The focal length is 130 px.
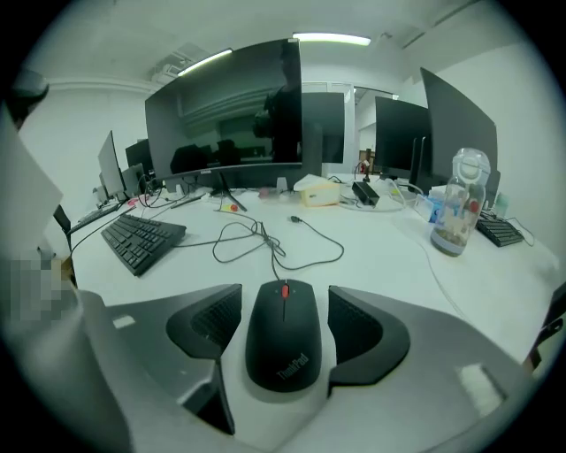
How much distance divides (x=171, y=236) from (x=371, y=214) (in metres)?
0.447

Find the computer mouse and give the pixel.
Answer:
(283, 348)

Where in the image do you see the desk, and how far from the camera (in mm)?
(389, 252), 183 mm

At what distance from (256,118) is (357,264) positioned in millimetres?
391

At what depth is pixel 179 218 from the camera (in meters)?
0.324

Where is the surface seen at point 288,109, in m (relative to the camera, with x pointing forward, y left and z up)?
(0.268, -0.011, 0.277)

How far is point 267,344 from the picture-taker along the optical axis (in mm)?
72

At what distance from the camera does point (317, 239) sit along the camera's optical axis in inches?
8.96

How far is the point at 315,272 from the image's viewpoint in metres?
0.163

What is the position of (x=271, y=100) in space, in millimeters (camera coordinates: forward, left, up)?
(261, 31, 303)

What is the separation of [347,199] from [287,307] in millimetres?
399

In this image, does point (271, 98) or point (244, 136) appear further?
point (244, 136)

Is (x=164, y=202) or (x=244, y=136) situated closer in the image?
(x=244, y=136)

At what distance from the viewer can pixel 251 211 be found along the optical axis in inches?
13.26

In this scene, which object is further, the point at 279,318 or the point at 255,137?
the point at 255,137

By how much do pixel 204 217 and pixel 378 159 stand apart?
2.588 feet

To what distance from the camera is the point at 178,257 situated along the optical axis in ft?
0.604

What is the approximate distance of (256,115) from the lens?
28.5 centimetres

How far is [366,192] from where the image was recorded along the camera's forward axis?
36.2 centimetres
